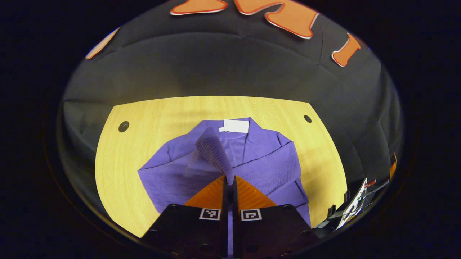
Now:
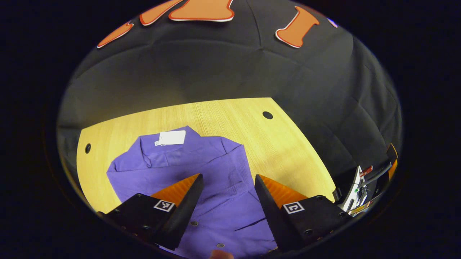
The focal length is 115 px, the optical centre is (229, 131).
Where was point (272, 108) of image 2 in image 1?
[310, 113]
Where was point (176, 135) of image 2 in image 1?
[240, 124]
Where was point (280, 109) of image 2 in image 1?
[316, 115]
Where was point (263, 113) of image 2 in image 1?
[304, 116]
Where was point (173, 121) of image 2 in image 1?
[232, 110]
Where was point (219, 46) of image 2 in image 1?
[291, 55]
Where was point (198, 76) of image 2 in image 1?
[265, 76]
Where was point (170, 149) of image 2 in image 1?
[234, 136]
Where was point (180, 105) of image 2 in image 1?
[238, 97]
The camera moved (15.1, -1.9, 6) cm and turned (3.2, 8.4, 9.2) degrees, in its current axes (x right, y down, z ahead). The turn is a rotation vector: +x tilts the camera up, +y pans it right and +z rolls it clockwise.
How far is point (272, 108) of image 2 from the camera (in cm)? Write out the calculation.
In image 1: (310, 113)
Lens distortion: too large to triangulate
Depth ≈ 58.6 cm
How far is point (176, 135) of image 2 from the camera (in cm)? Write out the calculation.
In image 1: (240, 124)
Lens distortion: too large to triangulate
Depth ≈ 36.1 cm
